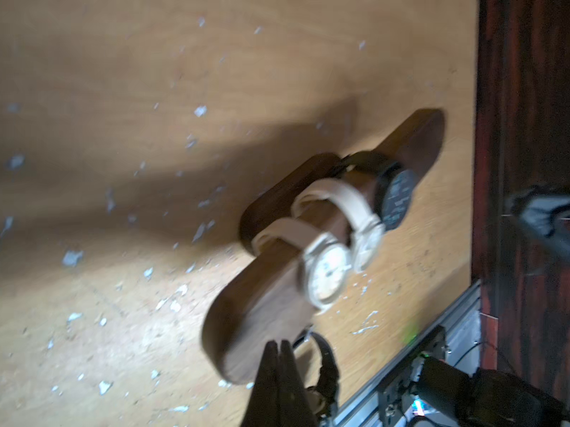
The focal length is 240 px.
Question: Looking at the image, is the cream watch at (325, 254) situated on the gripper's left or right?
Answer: right

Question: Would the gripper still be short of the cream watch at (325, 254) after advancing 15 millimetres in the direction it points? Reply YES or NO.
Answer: YES

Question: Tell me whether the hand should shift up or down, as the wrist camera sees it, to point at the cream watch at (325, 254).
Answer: up

